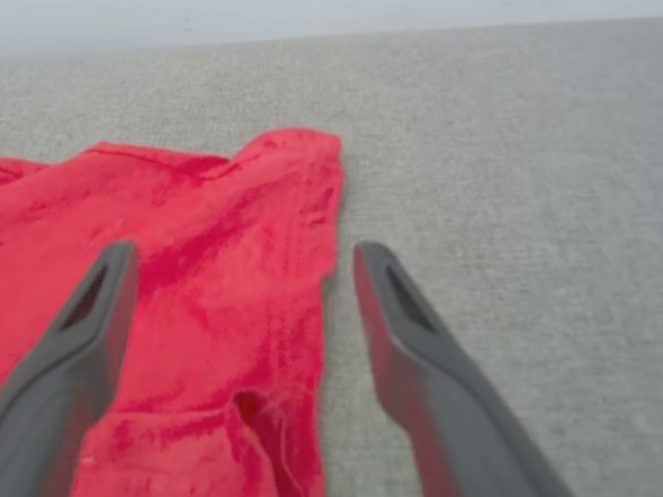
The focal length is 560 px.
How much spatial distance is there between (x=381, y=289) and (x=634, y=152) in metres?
0.207

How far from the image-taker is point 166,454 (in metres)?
0.158

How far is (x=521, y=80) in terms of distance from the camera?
0.306 m

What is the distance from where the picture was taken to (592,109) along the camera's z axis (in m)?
0.284

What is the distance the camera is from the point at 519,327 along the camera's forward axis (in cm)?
19.4

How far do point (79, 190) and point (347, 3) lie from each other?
14.26 inches

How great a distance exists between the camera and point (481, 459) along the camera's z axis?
0.072 meters

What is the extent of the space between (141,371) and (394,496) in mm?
85

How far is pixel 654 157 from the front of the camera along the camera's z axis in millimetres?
256

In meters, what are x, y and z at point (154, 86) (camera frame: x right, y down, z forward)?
(-0.104, -0.097, 0.314)

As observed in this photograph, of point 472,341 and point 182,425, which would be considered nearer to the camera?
point 182,425

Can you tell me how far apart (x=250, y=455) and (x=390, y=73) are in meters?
0.233

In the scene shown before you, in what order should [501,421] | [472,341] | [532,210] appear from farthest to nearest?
[532,210] → [472,341] → [501,421]

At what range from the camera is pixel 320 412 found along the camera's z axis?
17.2 centimetres

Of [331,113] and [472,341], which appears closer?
[472,341]

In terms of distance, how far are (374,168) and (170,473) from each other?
0.153m

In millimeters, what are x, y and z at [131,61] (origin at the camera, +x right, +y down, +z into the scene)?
(-132, -126, 349)

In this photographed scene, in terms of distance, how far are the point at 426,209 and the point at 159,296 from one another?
11.2 centimetres

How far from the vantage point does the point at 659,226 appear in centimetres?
22.7

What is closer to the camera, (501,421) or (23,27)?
(501,421)

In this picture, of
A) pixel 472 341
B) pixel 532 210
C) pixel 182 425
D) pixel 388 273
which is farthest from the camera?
pixel 532 210

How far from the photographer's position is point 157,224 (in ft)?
0.705

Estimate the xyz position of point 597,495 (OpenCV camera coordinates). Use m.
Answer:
(0.070, 0.066, 0.161)
